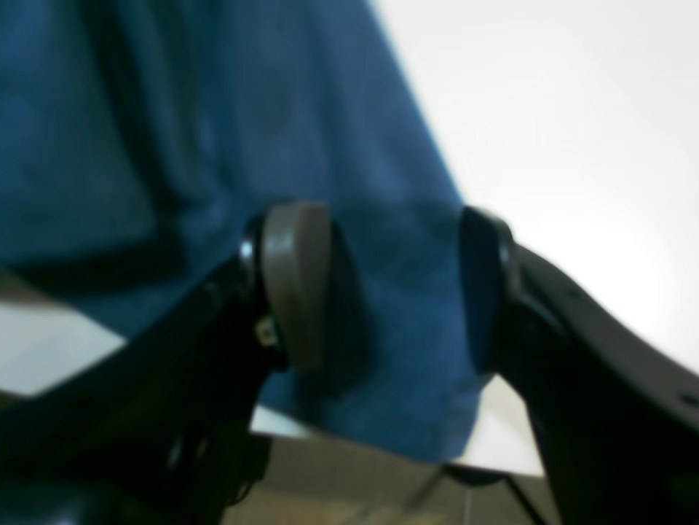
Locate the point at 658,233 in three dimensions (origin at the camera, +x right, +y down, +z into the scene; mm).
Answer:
(103, -10, 122)

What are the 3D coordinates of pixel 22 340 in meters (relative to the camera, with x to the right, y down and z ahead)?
(-0.102, 0.025, 0.137)

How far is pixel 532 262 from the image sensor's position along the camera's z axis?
0.084 m

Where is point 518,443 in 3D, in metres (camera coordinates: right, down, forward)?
(0.057, 0.061, 0.129)

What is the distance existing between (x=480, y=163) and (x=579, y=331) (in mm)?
71

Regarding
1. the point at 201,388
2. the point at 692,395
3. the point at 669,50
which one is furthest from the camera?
the point at 669,50

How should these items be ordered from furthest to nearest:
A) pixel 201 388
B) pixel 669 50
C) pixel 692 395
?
pixel 669 50, pixel 201 388, pixel 692 395

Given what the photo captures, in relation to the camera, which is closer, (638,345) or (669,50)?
(638,345)

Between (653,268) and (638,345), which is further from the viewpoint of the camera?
(653,268)

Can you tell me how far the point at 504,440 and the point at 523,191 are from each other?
82 mm

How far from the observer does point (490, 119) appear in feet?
0.393

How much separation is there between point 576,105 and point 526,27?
0.029 meters

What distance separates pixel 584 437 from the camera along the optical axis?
0.063 m

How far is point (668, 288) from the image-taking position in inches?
4.89

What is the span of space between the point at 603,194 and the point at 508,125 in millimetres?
39

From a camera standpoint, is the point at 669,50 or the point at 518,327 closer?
the point at 518,327

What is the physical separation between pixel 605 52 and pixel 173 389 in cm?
14.9

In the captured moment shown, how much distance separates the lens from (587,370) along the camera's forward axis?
60mm

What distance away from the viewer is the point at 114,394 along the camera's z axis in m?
0.060

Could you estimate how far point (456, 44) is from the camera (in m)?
0.119

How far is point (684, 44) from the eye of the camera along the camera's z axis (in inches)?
4.68

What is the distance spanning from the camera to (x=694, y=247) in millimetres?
123
